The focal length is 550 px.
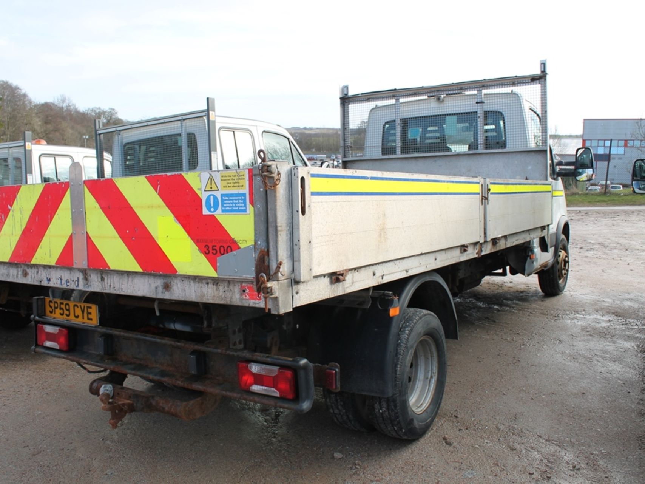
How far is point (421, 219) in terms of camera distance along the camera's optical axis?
3.27 meters

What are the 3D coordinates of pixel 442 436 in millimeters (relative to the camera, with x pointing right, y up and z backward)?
(782, -1268, -3590)

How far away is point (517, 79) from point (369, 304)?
405 cm

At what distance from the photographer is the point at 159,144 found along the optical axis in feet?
20.2

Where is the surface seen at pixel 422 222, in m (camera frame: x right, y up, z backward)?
(0.59, 0.11, -3.28)

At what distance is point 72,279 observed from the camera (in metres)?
3.14

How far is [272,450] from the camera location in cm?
341

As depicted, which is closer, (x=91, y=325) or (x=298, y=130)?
(x=91, y=325)

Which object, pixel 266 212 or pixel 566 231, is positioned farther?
pixel 566 231

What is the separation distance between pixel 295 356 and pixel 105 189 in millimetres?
1427

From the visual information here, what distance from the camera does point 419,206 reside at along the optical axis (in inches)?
128

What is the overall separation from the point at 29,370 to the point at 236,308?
10.5 feet

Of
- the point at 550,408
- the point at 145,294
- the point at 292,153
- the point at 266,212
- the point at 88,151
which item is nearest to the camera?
the point at 266,212

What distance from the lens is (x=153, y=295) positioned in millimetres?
2783

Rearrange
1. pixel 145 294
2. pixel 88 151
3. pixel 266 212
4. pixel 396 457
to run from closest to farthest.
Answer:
1. pixel 266 212
2. pixel 145 294
3. pixel 396 457
4. pixel 88 151

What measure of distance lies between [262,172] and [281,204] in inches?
6.0

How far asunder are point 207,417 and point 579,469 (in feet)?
7.96

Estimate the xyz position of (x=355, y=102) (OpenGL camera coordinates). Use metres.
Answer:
(0.40, 1.71, -6.71)

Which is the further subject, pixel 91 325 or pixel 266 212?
pixel 91 325

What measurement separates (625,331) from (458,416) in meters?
3.18

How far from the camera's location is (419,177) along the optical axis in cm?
328

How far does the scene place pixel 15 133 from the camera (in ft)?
127

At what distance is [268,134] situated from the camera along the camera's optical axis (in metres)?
6.86
